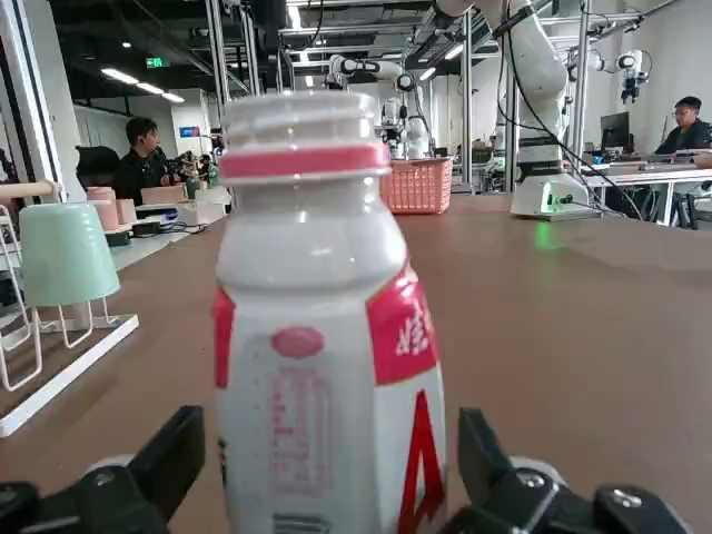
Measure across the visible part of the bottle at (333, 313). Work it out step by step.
Physical size ≈ 5.0 cm
Edges: (213, 321), (428, 308)
Size in the image = √((428 - 213)² + (321 - 308)²) = 215 px
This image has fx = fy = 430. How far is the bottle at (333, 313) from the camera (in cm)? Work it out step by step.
Distance from the camera = focal length · physical size / size in the image = 430 · 5.0 / 215 = 10.0 cm
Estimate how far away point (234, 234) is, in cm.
10.2
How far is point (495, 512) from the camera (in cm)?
9.2
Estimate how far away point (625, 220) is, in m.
1.043
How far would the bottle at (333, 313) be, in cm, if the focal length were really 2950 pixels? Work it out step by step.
Distance from the camera = focal length · physical size / size in the image = 2950 · 5.0 / 215 = 68.6 cm
